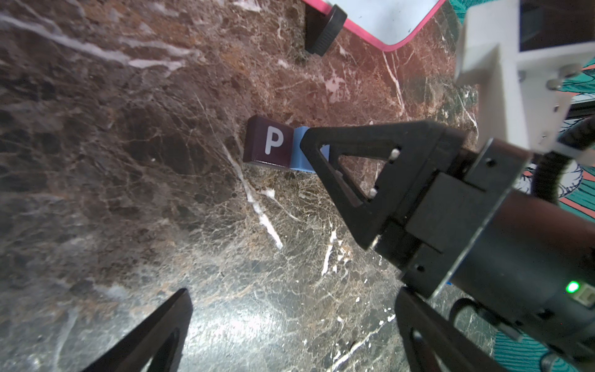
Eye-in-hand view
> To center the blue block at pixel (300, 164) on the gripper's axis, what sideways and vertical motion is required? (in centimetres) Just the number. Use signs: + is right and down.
[1, -3]
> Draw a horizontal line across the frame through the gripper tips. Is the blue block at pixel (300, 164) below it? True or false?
False
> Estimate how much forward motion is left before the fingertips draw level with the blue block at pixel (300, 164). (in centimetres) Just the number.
8
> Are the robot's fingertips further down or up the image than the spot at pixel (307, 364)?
Up
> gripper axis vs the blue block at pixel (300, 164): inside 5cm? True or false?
True
